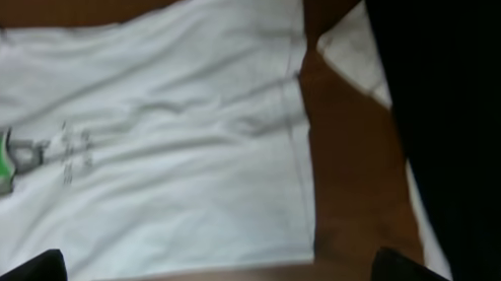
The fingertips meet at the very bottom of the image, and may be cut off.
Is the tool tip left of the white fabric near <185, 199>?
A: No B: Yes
A: No
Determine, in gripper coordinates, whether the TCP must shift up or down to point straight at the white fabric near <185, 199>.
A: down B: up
A: down
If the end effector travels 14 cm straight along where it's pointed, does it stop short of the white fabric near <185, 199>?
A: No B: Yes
B: Yes
